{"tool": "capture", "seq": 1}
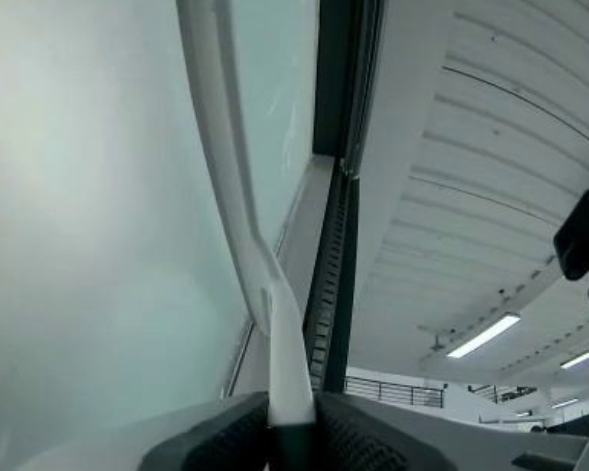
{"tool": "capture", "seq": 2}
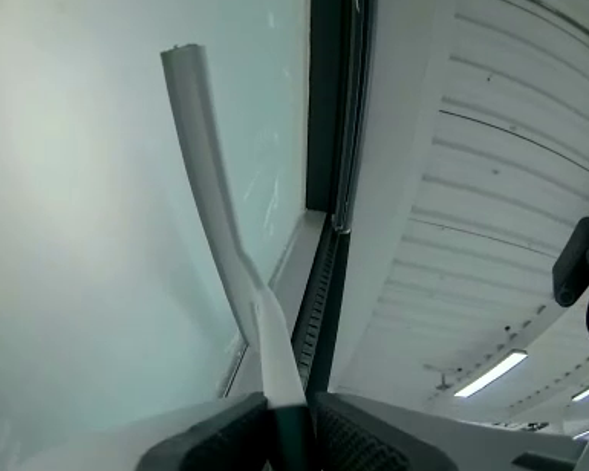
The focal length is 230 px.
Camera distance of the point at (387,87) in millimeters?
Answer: 986 millimetres
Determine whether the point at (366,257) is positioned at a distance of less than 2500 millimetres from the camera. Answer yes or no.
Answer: yes
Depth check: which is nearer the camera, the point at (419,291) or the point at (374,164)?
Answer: the point at (374,164)
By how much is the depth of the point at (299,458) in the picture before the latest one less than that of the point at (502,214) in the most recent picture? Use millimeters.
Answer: 1238 millimetres
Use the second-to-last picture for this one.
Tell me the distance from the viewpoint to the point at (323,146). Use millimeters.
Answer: 535 millimetres
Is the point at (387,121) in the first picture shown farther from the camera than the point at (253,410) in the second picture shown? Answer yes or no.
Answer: yes
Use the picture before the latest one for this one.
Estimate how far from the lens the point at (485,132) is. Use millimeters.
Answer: 1189 millimetres
